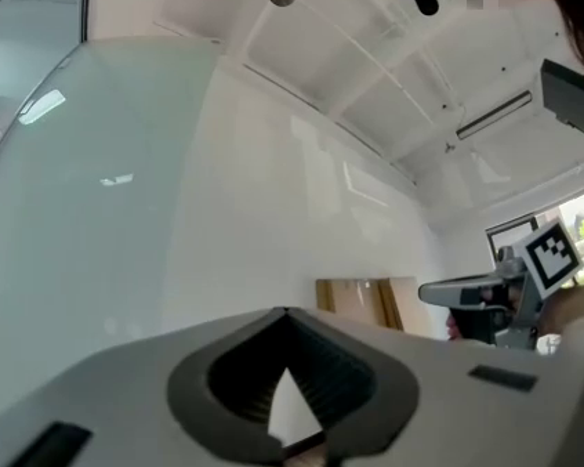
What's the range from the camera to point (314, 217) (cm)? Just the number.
177.6
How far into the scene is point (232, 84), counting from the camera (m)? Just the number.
1.735
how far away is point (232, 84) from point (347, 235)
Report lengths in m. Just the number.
1.900
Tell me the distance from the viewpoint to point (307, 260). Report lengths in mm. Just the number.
1597
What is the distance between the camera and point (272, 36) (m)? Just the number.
1.689
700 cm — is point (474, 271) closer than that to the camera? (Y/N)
Y
